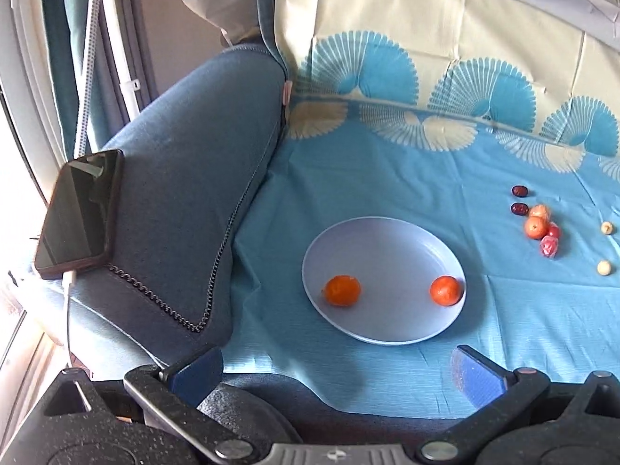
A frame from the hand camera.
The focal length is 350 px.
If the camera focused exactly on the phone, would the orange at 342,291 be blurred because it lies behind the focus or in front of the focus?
behind the focus
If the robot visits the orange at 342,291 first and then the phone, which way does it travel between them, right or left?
left
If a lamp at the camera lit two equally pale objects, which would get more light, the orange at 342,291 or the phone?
the phone
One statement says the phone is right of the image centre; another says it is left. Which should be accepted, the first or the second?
the second
